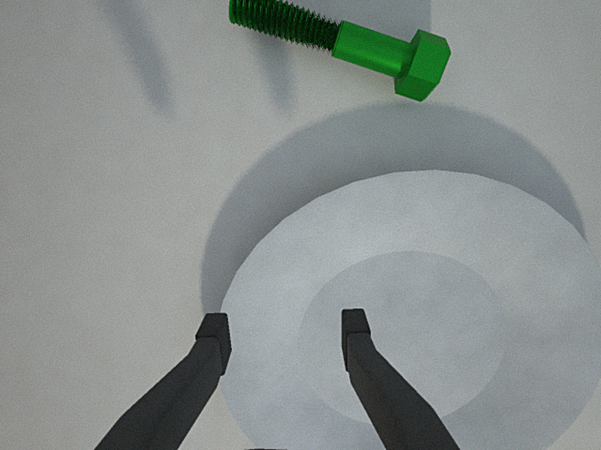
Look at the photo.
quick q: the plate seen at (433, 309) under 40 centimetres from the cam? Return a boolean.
True
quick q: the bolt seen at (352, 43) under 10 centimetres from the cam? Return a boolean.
False
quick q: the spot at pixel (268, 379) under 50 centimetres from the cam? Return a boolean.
True
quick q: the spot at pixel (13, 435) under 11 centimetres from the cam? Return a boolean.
False
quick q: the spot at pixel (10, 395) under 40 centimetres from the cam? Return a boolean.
True
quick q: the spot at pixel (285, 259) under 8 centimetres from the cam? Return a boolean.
False
